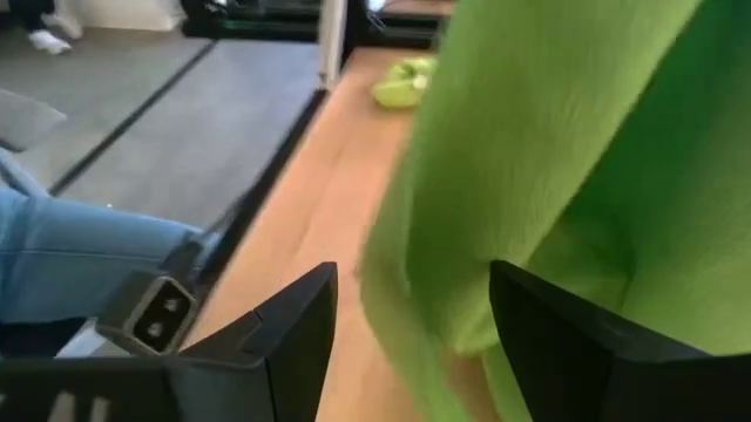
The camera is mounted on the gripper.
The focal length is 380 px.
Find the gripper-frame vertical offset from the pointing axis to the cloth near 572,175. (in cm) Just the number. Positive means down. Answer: -3.0
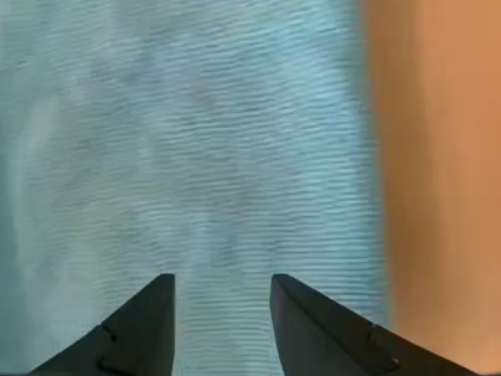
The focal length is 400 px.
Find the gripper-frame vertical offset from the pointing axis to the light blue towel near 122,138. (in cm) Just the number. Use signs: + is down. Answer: -3.5
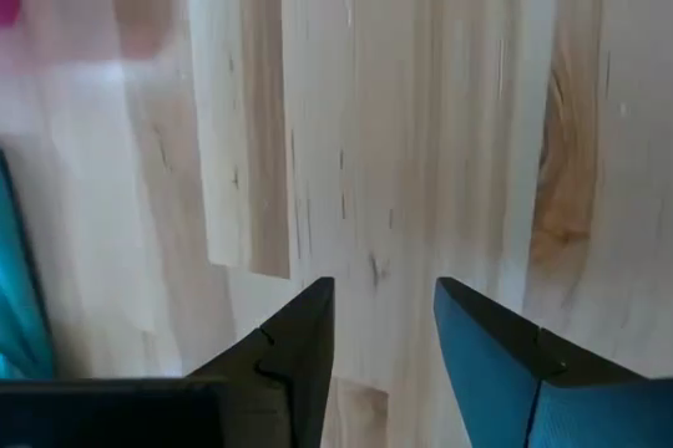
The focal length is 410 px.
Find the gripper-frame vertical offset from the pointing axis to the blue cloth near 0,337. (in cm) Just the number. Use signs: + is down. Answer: 9.0
